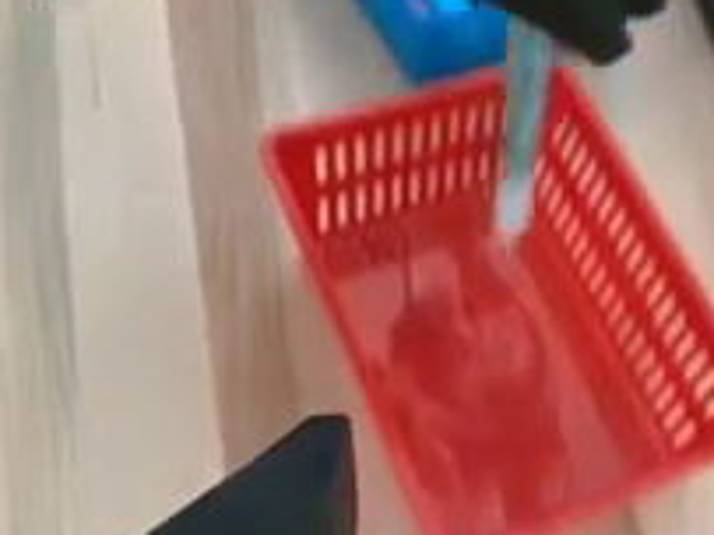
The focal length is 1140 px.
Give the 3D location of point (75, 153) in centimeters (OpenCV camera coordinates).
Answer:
(-10.2, -4.2, 43.3)

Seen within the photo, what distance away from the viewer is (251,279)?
16.23 inches

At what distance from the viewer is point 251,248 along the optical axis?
418mm

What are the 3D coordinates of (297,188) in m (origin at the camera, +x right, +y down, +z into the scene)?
(-0.019, -0.027, 0.389)

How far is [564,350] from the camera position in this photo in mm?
402

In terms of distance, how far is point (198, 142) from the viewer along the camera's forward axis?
0.438 m

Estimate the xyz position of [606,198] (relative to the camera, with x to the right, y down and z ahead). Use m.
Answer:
(0.086, -0.024, 0.386)

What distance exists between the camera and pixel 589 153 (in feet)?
1.285

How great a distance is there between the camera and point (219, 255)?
41.6cm

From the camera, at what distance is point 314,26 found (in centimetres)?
47.0

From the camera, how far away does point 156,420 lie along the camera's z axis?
0.385 m

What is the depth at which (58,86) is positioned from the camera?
0.447 metres

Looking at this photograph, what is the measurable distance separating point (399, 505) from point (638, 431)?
0.284ft

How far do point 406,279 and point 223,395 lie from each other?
7.7 cm

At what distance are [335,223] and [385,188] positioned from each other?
0.022m
